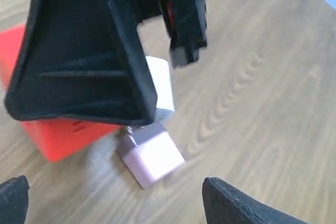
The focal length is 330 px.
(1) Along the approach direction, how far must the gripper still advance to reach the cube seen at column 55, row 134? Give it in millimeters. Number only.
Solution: 34
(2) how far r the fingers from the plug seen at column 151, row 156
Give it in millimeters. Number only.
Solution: 120
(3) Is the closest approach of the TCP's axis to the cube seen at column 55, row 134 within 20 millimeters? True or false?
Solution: False
